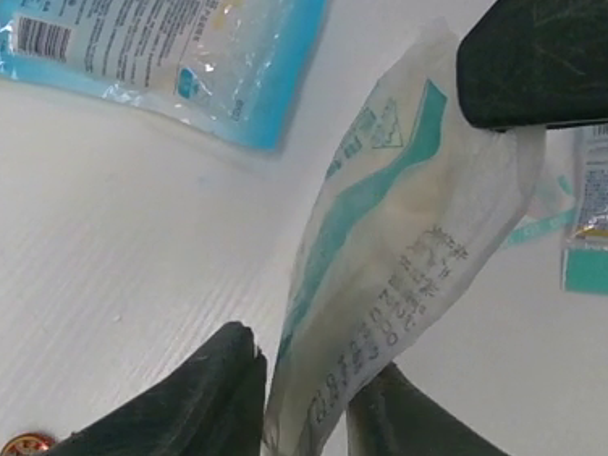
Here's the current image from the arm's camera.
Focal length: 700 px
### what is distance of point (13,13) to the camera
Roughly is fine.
34 centimetres

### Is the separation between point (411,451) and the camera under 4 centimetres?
nope

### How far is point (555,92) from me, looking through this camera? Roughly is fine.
9 centimetres

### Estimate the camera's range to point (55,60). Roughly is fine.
34 centimetres

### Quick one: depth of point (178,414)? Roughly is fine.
9 centimetres

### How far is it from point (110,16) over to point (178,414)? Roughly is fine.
28 centimetres

